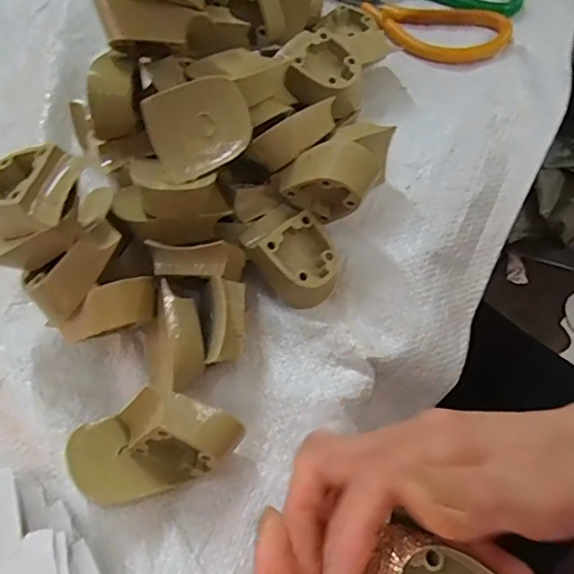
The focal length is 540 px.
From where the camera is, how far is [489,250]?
349 mm

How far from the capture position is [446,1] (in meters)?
0.408

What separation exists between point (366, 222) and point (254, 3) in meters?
0.154

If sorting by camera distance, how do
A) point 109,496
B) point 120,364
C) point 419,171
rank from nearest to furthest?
1. point 109,496
2. point 120,364
3. point 419,171

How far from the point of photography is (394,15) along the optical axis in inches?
15.90

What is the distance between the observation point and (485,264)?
0.347 m

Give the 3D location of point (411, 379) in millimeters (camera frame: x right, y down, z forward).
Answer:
(69, 52, 300)

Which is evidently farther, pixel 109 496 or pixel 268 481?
pixel 268 481

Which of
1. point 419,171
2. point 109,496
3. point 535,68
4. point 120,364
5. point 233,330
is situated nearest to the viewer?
point 109,496

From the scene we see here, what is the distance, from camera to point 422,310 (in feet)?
1.009

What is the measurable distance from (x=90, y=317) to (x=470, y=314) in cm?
22.4

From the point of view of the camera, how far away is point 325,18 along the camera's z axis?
1.297 ft

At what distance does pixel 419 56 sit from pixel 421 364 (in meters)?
0.228

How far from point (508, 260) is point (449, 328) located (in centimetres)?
86.4

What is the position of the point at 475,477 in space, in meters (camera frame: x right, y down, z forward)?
(0.058, 0.059, 0.166)

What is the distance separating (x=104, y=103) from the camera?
279 millimetres

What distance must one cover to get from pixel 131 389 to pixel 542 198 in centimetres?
81.2

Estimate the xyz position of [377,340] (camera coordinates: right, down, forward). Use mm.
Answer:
(50, 29, 293)

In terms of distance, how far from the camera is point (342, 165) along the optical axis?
27.3 cm

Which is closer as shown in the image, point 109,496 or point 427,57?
point 109,496

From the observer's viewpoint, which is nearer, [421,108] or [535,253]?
[421,108]

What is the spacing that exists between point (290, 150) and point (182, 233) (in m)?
0.073

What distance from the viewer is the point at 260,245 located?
286mm
